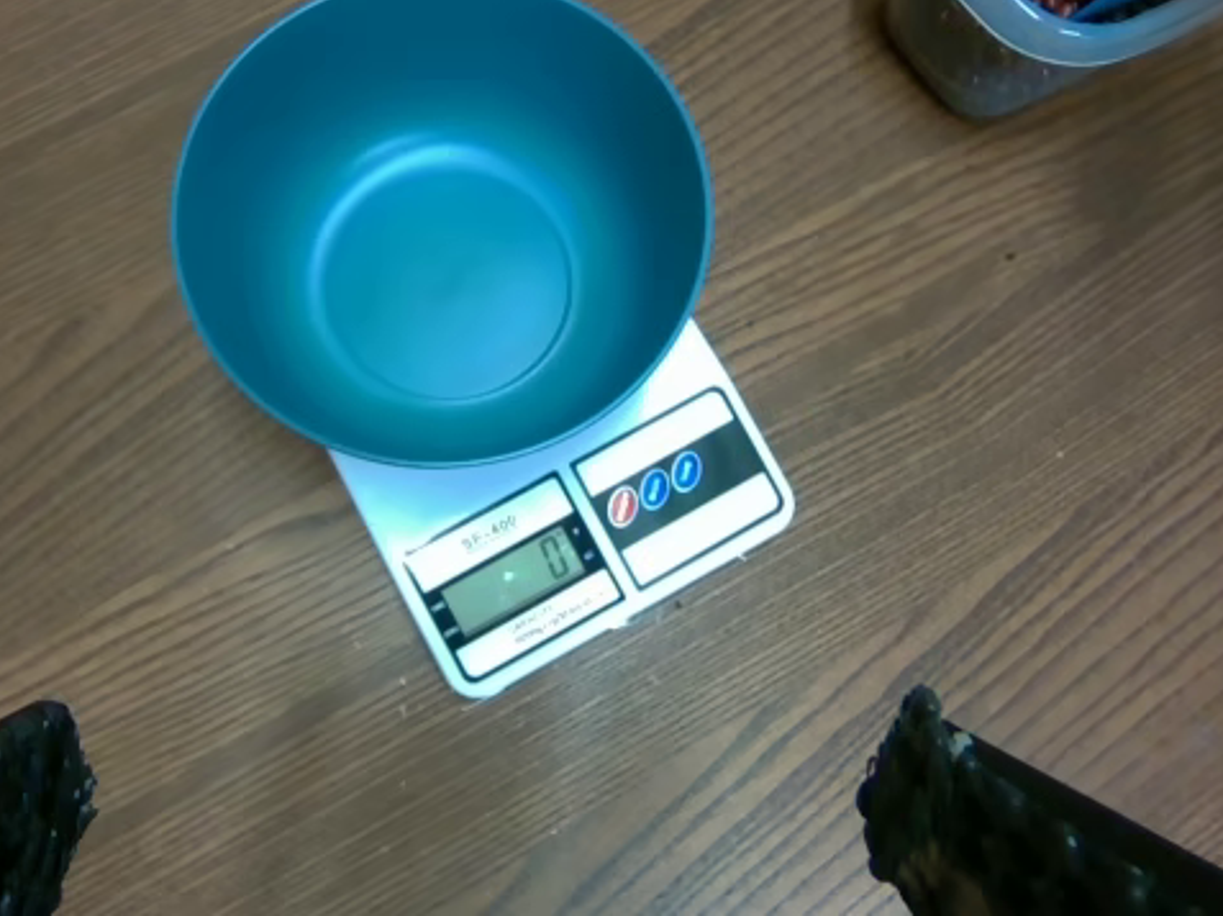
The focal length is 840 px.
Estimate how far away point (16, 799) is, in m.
0.083
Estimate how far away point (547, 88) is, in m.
0.305
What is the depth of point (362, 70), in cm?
29.9
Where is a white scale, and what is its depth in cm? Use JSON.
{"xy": [544, 542], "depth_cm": 31.8}
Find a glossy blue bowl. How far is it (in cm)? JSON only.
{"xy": [442, 206], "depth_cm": 32.9}
